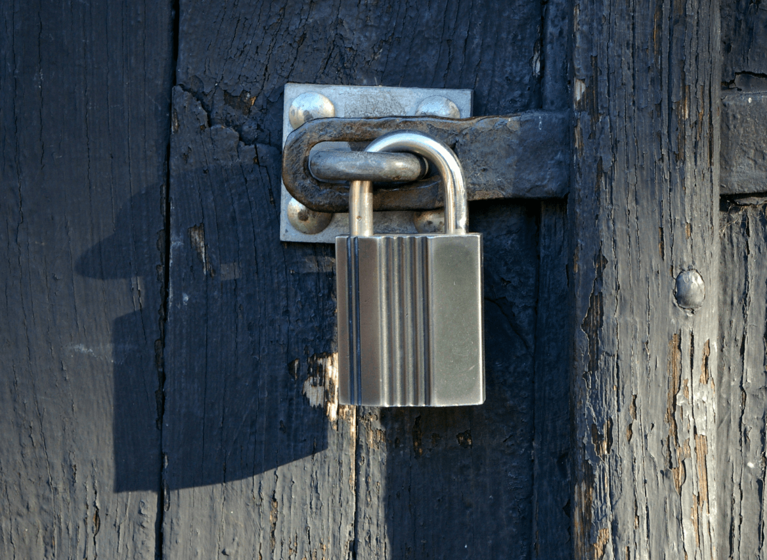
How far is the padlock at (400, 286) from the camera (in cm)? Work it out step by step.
Endpoints: (405, 131), (412, 406)
Physical size ≈ 9.1 cm
Apparent size = √((412 − 405)² + (406 − 131)²) = 275 px
Focal length ≈ 1970 px
Depth = focal length × physical size ÷ apparent size = 1970 × 9.1 ÷ 275 = 65.2 cm
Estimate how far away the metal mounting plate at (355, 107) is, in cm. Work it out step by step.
Endpoints: (284, 111), (471, 111)
Physical size ≈ 6.5 cm
Apparent size = 471 − 284 = 187 px
Depth = focal length × physical size ÷ apparent size = 1970 × 6.5 ÷ 187 = 68.5 cm
